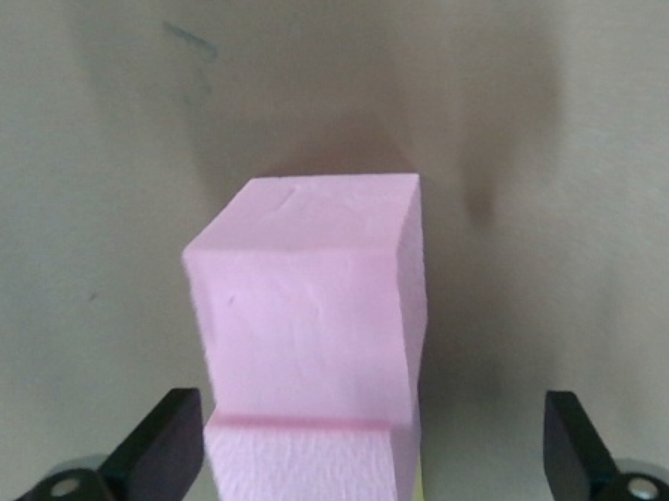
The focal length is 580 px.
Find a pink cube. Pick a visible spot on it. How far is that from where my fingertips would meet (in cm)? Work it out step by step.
Where the fingertips would meet: at (373, 424), depth ≈ 16.4 cm
Pink cube: at (306, 273), depth ≈ 15.9 cm
Ahead = object depth - fingertip depth = 15.9 - 16.4 = -0.5 cm
Right of the fingertips ≈ -1.8 cm
Down from the fingertips ≈ -4.3 cm
Straight-line distance = sqrt(ahead^2 + right^2 + down^2) = sqrt((-0.5)^2 + (-1.8)^2 + (-4.3)^2) = 4.7 cm
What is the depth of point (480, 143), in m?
0.201
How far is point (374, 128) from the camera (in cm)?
20.3
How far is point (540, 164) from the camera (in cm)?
20.1
